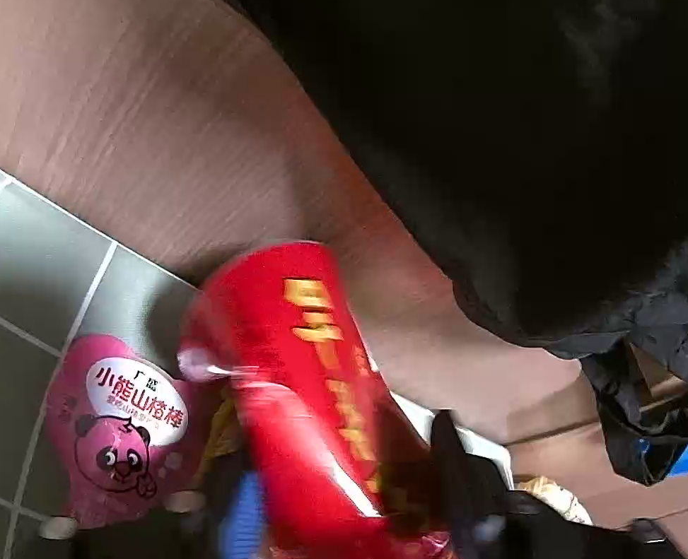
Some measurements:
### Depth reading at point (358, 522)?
About 3.6 in

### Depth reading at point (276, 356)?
About 4.2 in

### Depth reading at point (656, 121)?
About 2.0 in

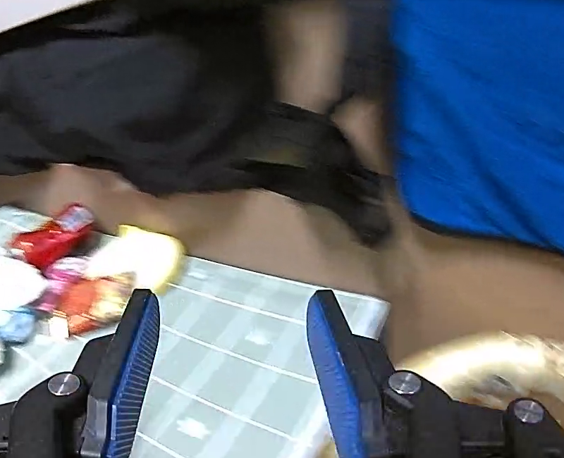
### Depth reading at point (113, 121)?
About 13.9 in

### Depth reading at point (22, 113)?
About 18.1 in

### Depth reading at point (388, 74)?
About 10.2 in

